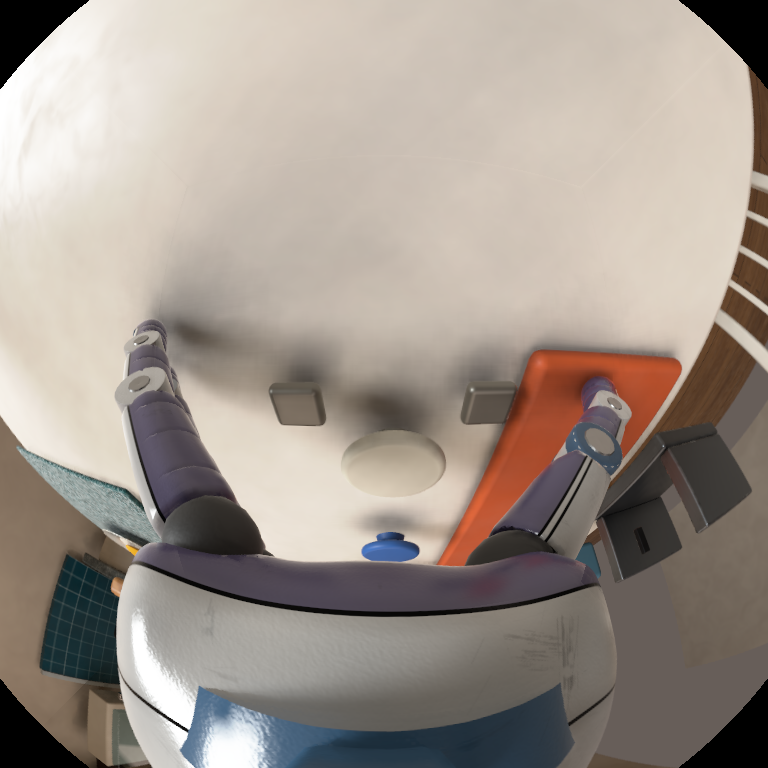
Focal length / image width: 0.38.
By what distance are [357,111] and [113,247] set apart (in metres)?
0.118

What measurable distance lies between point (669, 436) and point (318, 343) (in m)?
0.277

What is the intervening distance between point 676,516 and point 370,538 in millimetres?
6114

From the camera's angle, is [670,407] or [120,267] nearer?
[120,267]

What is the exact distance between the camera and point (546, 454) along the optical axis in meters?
0.150

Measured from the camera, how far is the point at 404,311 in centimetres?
10.9

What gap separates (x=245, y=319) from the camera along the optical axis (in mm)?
110

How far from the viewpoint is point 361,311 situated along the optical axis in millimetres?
109

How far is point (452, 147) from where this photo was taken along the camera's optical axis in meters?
0.070

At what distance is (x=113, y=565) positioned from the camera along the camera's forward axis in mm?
1093

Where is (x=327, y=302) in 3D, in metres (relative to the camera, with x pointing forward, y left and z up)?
(0.107, 0.021, 0.031)

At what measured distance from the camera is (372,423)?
149 millimetres

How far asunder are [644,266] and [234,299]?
0.181 metres

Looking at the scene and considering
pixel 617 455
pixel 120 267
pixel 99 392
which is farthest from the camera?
pixel 99 392

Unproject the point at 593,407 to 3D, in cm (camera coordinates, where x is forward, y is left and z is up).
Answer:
(9.2, -8.1, -0.9)

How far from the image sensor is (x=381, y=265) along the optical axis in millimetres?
97

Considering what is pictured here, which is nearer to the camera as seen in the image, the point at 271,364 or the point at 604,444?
the point at 604,444

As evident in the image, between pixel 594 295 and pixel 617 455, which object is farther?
pixel 594 295

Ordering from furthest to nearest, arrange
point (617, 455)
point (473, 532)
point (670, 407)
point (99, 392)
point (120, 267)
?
point (670, 407)
point (473, 532)
point (99, 392)
point (120, 267)
point (617, 455)

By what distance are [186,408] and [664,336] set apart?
0.785 ft

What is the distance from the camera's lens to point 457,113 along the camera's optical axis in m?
0.062

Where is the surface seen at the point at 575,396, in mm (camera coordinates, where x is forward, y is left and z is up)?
(121, -93, -6)

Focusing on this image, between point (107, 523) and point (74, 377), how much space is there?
1.748 feet
